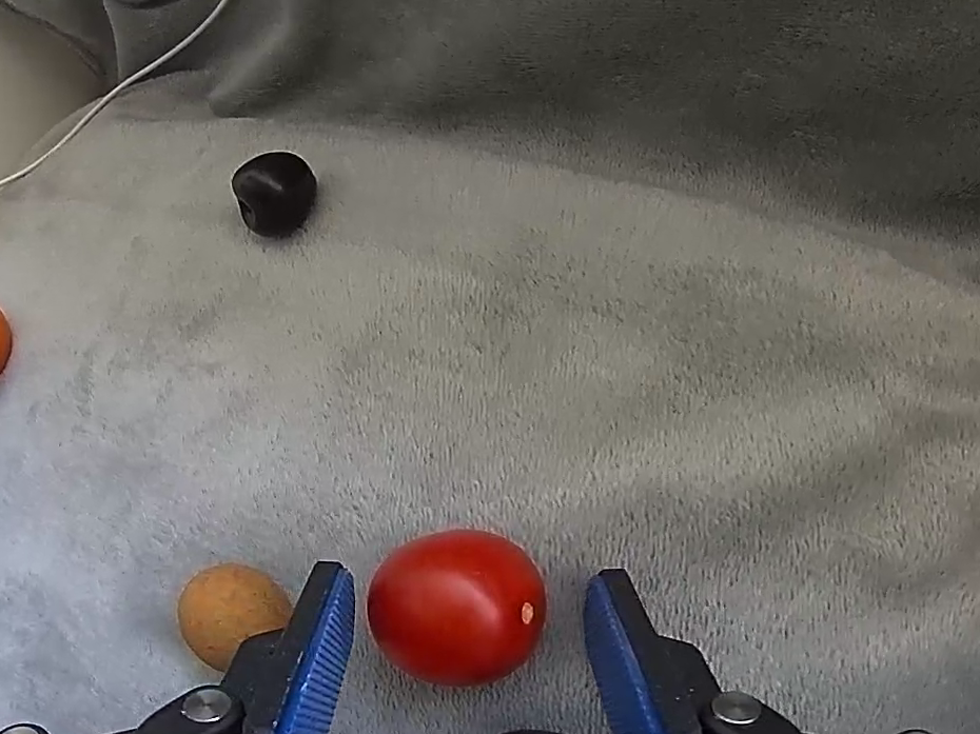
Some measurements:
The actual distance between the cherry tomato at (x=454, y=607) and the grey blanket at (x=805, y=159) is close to 14.8 centimeters.
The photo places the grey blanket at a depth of 15.2 centimeters.
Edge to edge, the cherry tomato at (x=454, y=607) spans 3.3 centimeters.
